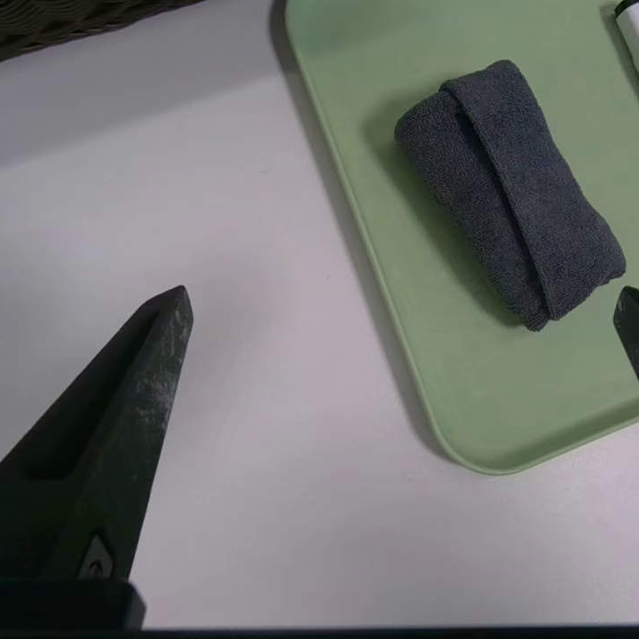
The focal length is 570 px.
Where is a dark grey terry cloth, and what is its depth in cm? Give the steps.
Position in the image: (475, 138)
Edges: (444, 84), (585, 299)
Apparent size = sqrt((585 - 444)^2 + (299 - 84)^2) = 257 px
Real size ≈ 11.4 cm
Depth = focal length * real size / apparent size = 570 * 11.4 / 257 = 25.3 cm
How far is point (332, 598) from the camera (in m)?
0.27
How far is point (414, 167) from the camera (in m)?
0.27
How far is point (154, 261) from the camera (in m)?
0.27
